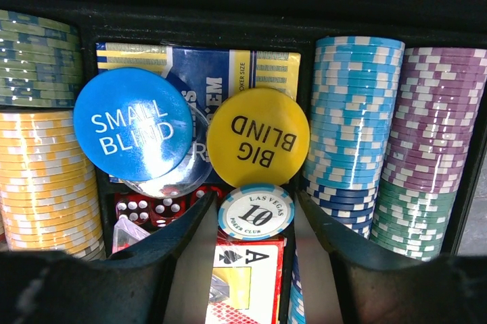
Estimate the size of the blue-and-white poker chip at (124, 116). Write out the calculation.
Physical size: about 4.9 cm
Opposite edges: (89, 81), (175, 167)
Size in pixels = sqrt((175 - 89)^2 + (167 - 81)^2) = 122 px
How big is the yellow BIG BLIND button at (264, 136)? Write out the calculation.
Physical size: about 4.9 cm
Opposite edges: (207, 139), (309, 134)
Size in pixels = sqrt((309 - 207)^2 + (139 - 134)^2) = 102 px
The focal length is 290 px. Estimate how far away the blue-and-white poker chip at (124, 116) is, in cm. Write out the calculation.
Distance from the camera = focal length * physical size / size in pixels = 290 * 4.9 / 122 = 11.6 cm
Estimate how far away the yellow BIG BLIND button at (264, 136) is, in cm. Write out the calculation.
Distance from the camera = focal length * physical size / size in pixels = 290 * 4.9 / 102 = 13.9 cm
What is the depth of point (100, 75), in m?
0.119
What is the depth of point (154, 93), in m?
0.123
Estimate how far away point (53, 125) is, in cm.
11.9
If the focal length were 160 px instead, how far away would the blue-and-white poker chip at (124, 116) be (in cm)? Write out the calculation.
Distance from the camera = focal length * physical size / size in pixels = 160 * 4.9 / 122 = 6.4 cm
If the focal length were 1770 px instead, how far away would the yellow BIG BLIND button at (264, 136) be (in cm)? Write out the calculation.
Distance from the camera = focal length * physical size / size in pixels = 1770 * 4.9 / 102 = 85.0 cm
